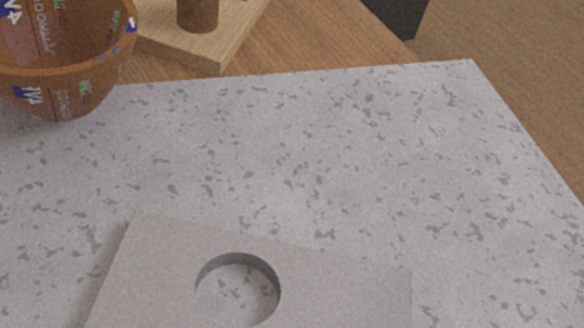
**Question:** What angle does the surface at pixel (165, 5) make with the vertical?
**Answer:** Around 90°

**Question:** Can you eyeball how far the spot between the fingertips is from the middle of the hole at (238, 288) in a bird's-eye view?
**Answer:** Around 6.7 centimetres

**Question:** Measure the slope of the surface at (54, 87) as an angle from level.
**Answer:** Around 76°

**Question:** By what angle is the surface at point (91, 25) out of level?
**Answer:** Around 65°

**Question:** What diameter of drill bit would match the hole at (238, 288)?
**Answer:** Around 3.6 centimetres

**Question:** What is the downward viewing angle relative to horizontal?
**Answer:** Around 47°

